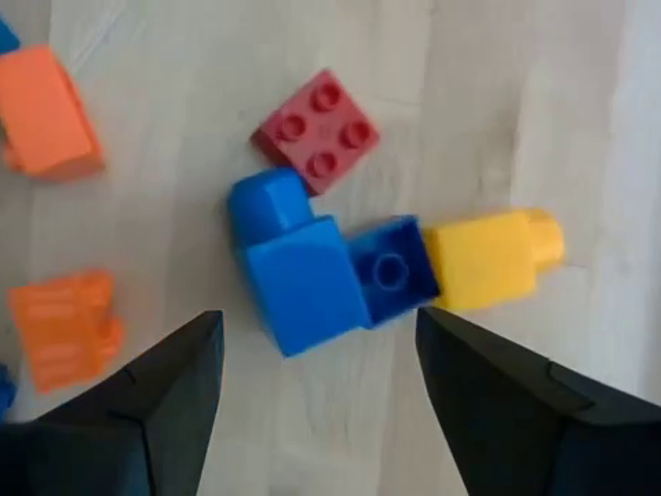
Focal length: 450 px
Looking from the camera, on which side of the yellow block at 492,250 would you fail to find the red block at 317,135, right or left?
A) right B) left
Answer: A
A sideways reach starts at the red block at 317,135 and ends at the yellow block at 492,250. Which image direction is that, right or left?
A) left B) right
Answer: B
